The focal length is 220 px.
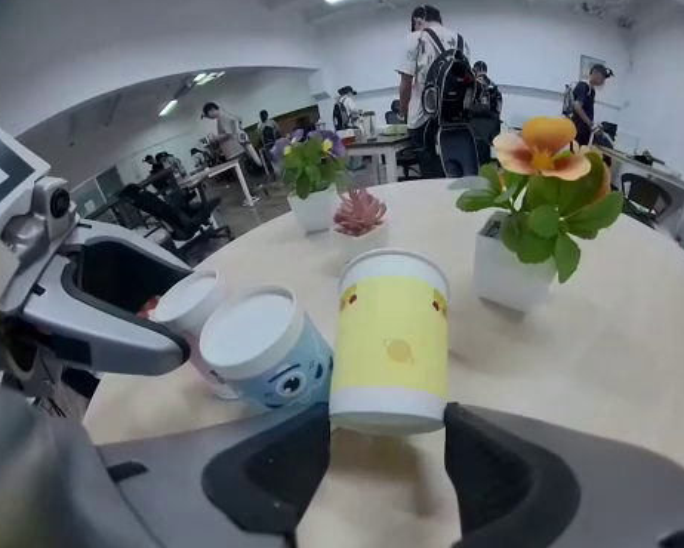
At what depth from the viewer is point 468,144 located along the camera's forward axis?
1.23 meters

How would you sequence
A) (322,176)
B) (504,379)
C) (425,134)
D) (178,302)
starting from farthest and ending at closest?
(425,134) > (322,176) > (178,302) > (504,379)

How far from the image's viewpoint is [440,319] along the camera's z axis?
96mm

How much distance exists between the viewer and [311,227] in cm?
38.0

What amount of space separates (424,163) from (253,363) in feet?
5.42

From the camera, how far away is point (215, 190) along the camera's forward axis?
4672mm

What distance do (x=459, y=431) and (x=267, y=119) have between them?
558.5cm

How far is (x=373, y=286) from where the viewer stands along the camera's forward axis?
4.09 inches

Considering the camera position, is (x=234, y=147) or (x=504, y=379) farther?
(x=234, y=147)

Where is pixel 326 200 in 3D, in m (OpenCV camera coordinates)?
(-0.026, -0.114, 0.347)

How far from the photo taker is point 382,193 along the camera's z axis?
48.3 centimetres

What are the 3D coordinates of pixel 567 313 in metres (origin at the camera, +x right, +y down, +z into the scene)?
(0.203, 0.032, 0.139)

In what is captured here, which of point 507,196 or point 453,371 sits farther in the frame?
point 453,371

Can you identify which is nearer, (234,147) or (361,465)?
(361,465)

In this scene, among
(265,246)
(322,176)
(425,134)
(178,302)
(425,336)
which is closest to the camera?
(425,336)

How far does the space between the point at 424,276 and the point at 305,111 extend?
18.065ft

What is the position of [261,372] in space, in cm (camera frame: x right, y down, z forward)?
(-3.6, 4.1, 9.0)

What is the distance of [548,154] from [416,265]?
105 millimetres

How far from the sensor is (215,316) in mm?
116

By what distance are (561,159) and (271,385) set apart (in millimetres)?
194

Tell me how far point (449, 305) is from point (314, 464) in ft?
0.55

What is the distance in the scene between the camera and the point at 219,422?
0.15 m

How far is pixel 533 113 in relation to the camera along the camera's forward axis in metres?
2.48
